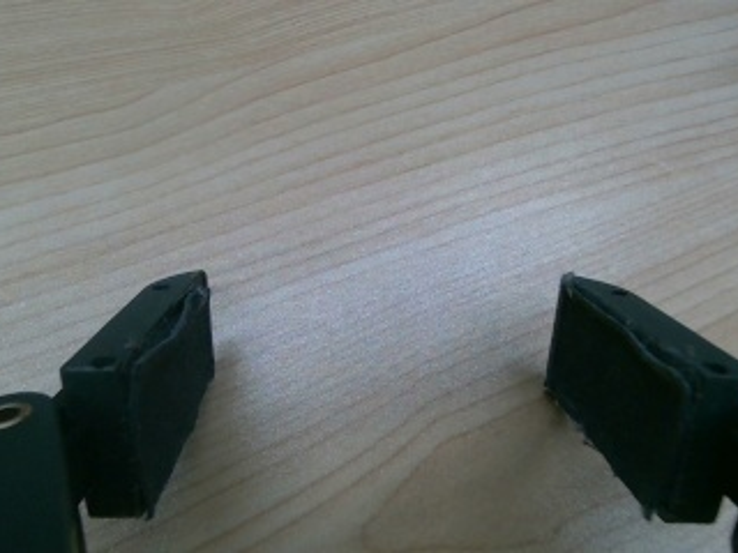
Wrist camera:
In this photo, of point 480,408 and point 674,118, the more distant one is point 674,118.
Relative to the camera, point 441,77 sits at a depth of 154 mm.
In this image, the depth of point 273,293 is roughly 112 mm.
As far as I can tell, point 169,141 is 131 mm from the camera.
In this image, the depth of point 522,443 is roughly 102 mm.
